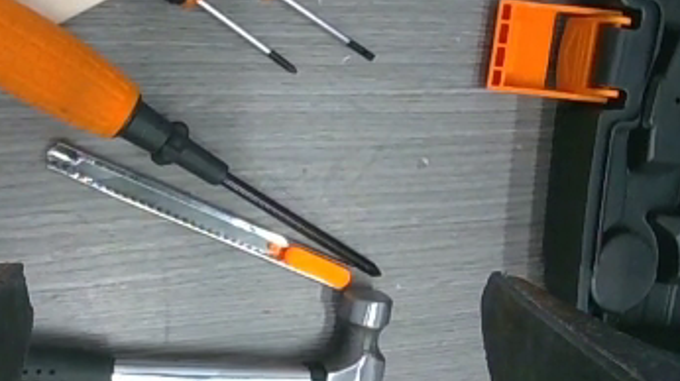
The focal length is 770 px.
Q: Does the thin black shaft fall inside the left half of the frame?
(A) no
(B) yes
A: B
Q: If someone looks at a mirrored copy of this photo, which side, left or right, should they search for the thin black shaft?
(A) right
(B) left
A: A
